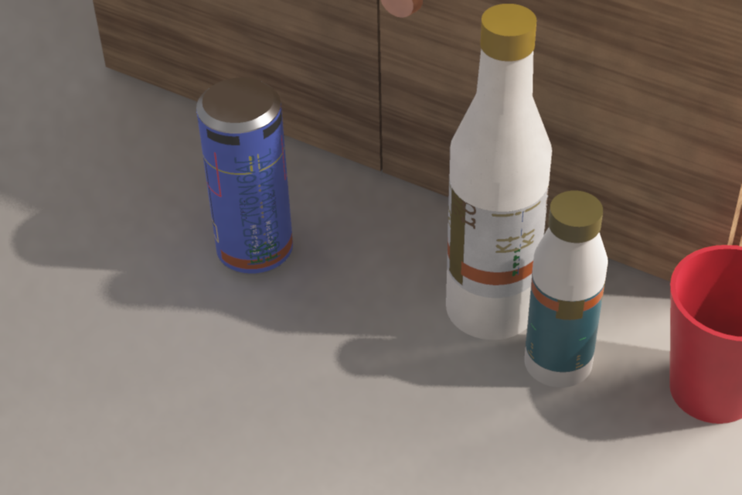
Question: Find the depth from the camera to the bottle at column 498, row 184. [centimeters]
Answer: Depth: 79.4 cm.

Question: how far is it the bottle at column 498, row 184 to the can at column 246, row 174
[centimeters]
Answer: They're about 16.9 cm apart.

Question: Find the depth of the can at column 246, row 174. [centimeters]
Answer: Maybe 86.6 cm.

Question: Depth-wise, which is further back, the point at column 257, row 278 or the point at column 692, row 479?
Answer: the point at column 257, row 278

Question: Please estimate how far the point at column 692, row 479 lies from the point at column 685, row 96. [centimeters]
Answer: That's roughly 22.7 cm.

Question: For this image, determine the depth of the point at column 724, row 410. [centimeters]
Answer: Depth: 82.6 cm.

